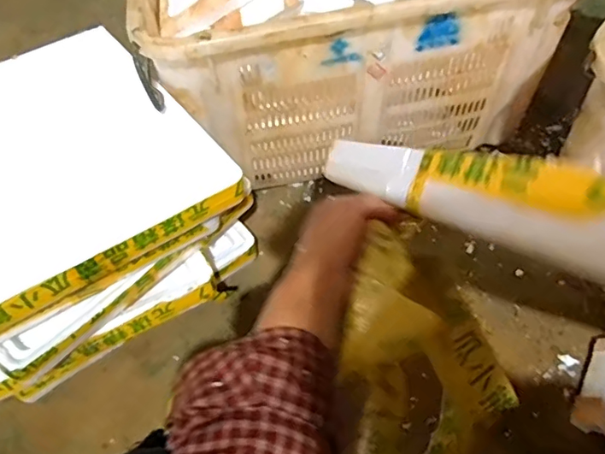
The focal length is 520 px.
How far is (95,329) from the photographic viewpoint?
649 millimetres

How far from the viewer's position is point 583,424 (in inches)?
28.97

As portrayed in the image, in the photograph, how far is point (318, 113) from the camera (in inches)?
32.80

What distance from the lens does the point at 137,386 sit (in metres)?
0.794

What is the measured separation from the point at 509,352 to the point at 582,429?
0.128m

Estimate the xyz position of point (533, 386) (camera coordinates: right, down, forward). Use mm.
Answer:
(330, 229, 787)

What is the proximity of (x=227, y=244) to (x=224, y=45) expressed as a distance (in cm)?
32.1

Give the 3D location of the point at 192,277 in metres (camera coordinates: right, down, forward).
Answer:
(-0.153, 0.070, 0.714)

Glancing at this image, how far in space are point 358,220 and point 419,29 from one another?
0.442m

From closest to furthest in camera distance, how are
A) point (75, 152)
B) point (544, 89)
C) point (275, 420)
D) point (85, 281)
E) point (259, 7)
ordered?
point (275, 420)
point (85, 281)
point (75, 152)
point (259, 7)
point (544, 89)

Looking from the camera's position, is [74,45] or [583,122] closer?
[583,122]

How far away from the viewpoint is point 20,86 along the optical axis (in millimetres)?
756

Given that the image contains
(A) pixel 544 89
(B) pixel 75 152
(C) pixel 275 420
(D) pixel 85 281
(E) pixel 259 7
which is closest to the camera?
(C) pixel 275 420

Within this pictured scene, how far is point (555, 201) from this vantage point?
0.264 m

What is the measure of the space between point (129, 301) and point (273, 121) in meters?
0.358

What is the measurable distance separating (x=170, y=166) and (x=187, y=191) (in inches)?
2.29

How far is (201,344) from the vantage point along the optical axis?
0.826 metres

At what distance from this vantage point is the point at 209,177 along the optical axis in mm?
650

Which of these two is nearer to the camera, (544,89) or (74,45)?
(74,45)

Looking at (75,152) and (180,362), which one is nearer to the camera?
(75,152)

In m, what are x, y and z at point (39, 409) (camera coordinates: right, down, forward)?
(-0.399, 0.276, 0.762)

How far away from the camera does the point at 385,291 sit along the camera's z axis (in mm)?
377

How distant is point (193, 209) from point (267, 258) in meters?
0.313
